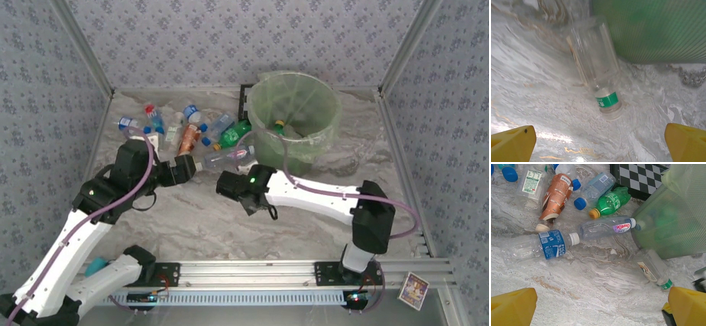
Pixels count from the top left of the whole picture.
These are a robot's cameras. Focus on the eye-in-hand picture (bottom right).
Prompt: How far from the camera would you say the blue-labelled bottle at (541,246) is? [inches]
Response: 10.9 in

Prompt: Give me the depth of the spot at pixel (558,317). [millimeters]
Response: 301 mm

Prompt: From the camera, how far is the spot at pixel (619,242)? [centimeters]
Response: 42.4 cm

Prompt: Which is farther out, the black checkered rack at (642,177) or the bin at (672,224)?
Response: The black checkered rack

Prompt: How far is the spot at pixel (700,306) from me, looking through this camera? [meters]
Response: 0.064 m

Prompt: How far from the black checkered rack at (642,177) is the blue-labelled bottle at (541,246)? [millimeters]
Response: 446 mm

